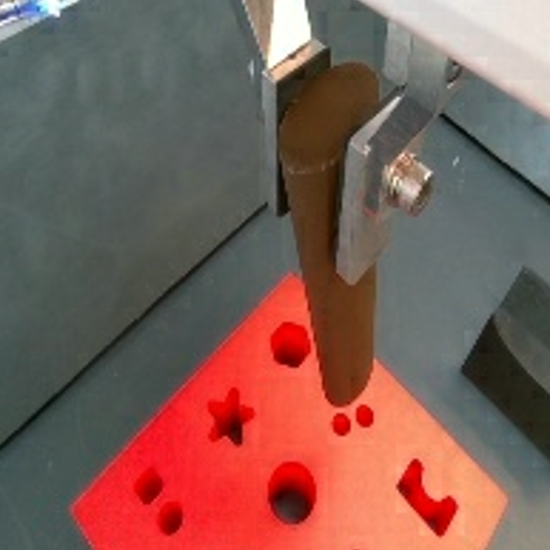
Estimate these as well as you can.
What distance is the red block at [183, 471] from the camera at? The red block at [183, 471] sits about 32.7 centimeters away.
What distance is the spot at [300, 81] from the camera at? The spot at [300, 81] sits about 13.3 centimeters away.
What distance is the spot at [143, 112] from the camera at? The spot at [143, 112] sits about 43.4 centimeters away.
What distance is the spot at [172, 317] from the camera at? The spot at [172, 317] sits about 44.8 centimeters away.
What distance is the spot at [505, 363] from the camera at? The spot at [505, 363] sits about 37.6 centimeters away.
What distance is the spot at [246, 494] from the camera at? The spot at [246, 494] sits about 32.0 centimeters away.
